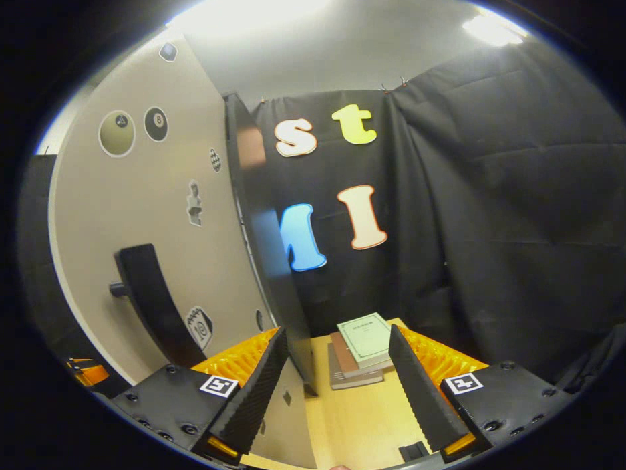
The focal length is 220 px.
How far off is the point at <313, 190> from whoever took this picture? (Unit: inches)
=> 34.9 inches
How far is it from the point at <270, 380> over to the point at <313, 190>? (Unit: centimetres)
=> 84.9 centimetres
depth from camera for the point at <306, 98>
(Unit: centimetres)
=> 91.4 centimetres
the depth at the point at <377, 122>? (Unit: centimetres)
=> 92.2 centimetres
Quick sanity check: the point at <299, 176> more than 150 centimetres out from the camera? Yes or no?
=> no
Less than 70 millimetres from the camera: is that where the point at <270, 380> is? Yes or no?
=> no
